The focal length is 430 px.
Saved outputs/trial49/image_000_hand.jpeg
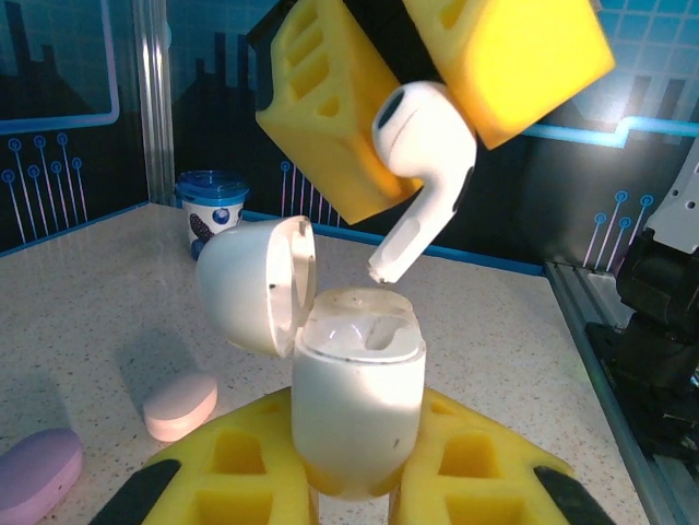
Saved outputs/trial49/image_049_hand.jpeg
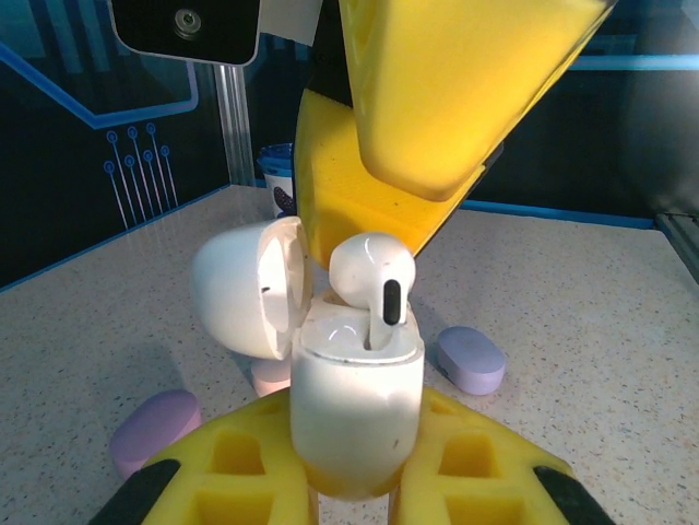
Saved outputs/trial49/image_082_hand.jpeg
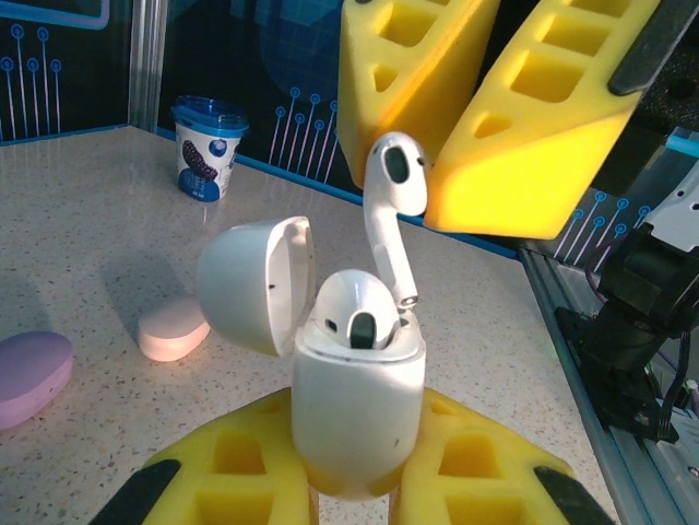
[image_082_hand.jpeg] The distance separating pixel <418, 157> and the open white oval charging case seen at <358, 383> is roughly 0.038 m.
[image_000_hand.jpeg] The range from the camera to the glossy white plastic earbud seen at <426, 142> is 0.060 m.
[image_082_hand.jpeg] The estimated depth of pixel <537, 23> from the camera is 0.081 m.
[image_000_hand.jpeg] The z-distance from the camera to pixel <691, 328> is 0.351 m.
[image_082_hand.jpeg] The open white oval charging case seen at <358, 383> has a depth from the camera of 0.056 m.
